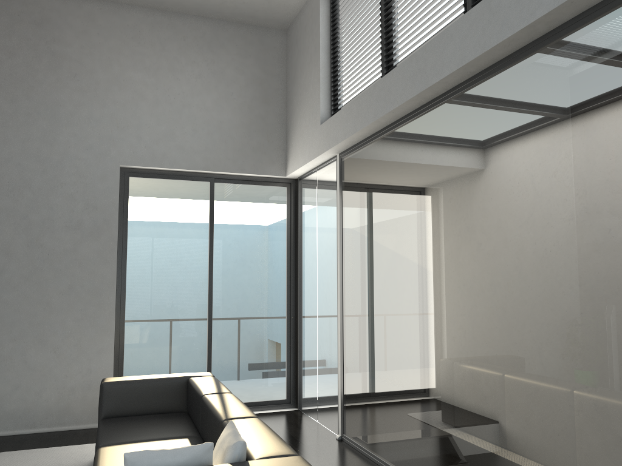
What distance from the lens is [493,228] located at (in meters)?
3.07

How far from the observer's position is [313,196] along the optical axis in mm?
5943

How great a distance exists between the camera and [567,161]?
258cm

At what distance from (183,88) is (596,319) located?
496 centimetres

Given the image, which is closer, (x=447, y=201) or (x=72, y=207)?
(x=447, y=201)

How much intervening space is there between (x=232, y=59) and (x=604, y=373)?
5202mm

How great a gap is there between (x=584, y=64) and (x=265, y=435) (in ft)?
7.75

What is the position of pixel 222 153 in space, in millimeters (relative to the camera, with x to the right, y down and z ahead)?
(-1012, -909, 6128)

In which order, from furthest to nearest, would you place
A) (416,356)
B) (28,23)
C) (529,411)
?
(28,23), (416,356), (529,411)

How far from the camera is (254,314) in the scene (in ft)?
20.4

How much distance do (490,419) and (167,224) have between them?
4.06 metres

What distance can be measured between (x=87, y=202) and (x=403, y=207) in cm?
339

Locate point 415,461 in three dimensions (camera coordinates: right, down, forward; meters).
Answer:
(0.73, 1.61, 3.78)

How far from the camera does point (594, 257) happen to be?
2.41m

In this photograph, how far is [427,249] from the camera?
3.72 m

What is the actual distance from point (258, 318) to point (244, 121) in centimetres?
229

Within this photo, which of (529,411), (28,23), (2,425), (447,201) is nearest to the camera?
(529,411)

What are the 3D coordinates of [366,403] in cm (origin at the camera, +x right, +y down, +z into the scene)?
(47, 144, 452)

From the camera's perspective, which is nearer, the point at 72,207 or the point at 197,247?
the point at 72,207

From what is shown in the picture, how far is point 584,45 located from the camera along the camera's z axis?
2.50 meters

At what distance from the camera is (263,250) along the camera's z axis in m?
6.32

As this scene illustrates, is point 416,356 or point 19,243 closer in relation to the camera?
point 416,356

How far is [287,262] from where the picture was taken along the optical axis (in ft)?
21.0
